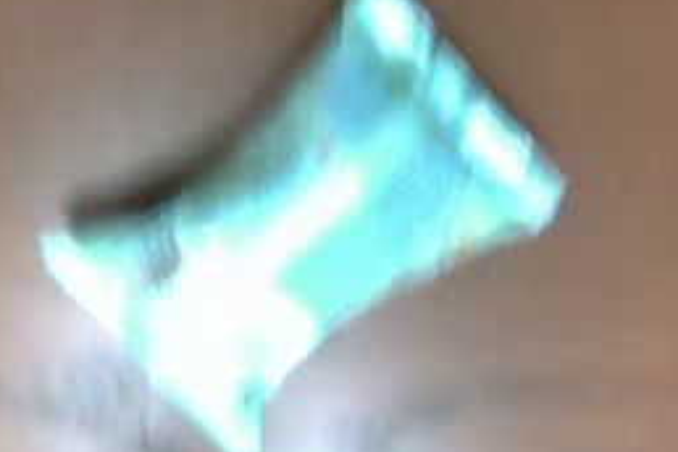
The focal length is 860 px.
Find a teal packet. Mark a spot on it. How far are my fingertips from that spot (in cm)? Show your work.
Where the fingertips would meet: pixel (220, 424), depth ≈ 9.5 cm
Teal packet: pixel (390, 174), depth ≈ 23.5 cm
Forward = object depth − fingertip depth = 23.5 − 9.5 = 14.0 cm
Right of the fingertips ≈ 4.5 cm
Down from the fingertips ≈ -1.9 cm
Total distance = √(forward² + right² + down²) = √(14.0² + 4.5² + (-1.9)²) = 14.8 cm
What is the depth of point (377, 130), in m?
0.24
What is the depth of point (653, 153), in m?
0.27
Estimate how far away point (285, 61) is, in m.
0.26
